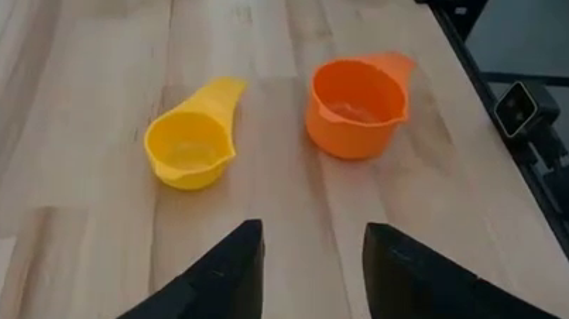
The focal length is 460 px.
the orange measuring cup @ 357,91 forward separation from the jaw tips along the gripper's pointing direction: 13 in
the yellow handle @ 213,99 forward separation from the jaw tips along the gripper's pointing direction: 11 in
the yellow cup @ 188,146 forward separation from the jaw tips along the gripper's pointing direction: 11 in
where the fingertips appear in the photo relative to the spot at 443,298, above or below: above
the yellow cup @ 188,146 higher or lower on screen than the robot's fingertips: higher
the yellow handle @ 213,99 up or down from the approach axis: down
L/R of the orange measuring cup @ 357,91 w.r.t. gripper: right
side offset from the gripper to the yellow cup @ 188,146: left by 3 in
